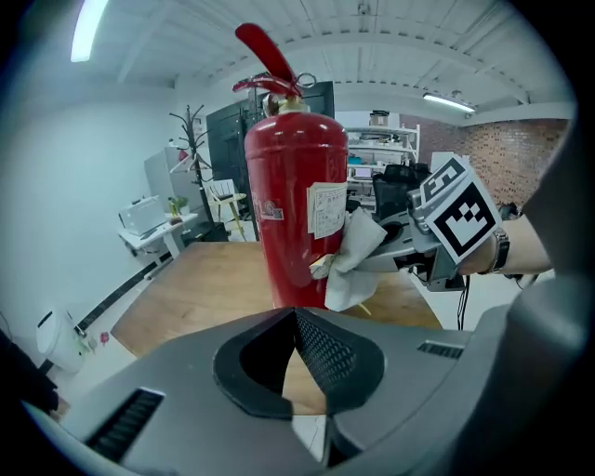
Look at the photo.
Of the two, the point at (197, 156) and the point at (398, 152), the farther is the point at (398, 152).
Of the point at (173, 146) and the point at (211, 284), the one with the larger depth is the point at (173, 146).
Of the point at (200, 274) and the point at (306, 313), nearest the camera position is the point at (306, 313).
The distance of the point at (306, 313) from the point at (173, 146) is about 2088 mm.
